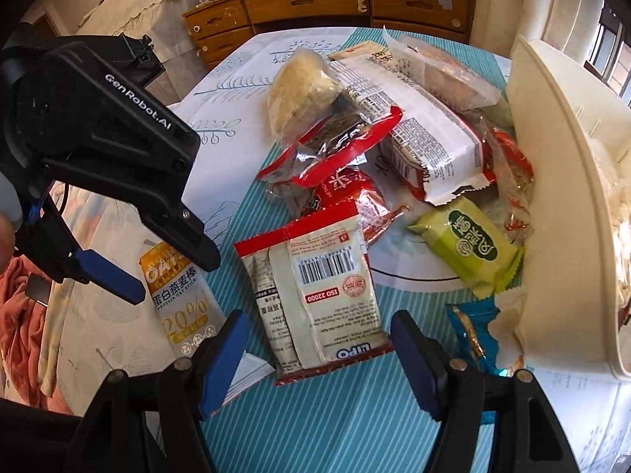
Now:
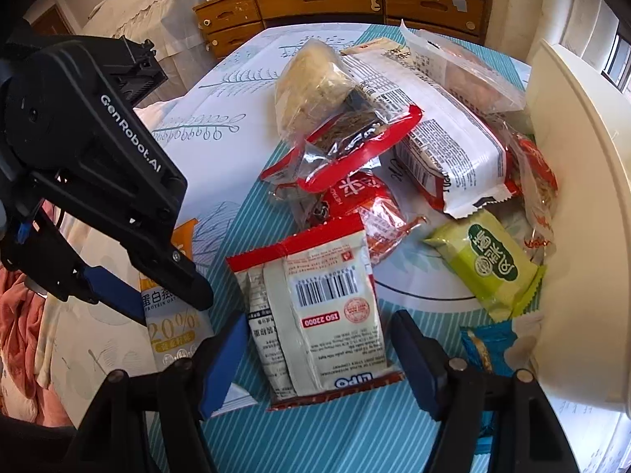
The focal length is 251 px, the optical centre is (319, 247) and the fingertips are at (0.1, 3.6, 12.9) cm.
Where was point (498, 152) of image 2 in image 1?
[474, 144]
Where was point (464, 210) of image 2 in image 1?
[443, 198]
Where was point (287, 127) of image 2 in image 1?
[281, 131]
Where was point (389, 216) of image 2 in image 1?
[374, 205]
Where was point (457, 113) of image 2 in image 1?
[436, 111]
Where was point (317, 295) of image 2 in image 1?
[318, 273]
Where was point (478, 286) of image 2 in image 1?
[461, 266]
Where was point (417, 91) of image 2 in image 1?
[399, 93]
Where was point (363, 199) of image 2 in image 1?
[351, 191]
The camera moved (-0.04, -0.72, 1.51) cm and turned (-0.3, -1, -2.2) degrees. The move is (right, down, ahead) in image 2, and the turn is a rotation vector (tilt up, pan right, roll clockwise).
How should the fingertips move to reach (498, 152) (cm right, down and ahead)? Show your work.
Match in image 1: (474, 144)
Lens distortion: too large to triangulate
Depth ≈ 11.0 cm
Right of the camera ≈ 10.3 cm
Down from the camera ≈ -5.5 cm
From the fingertips = (right, down, depth) − fingertips = (10.3, -5.5, 11.0) − (0.1, 3.6, 12.9) = (10.2, -9.1, -1.9) cm
Between the fingers? no
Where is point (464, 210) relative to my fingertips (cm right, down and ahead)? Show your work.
Match in image 1: (443, 198)
Lens distortion: too large to triangulate
Depth ≈ 11.7 cm
Right of the camera ≈ 7.7 cm
Down from the camera ≈ -2.0 cm
From the fingertips = (right, down, depth) − fingertips = (7.7, -2.0, 11.7) − (0.1, 3.6, 12.9) = (7.6, -5.6, -1.2) cm
Between the fingers? no
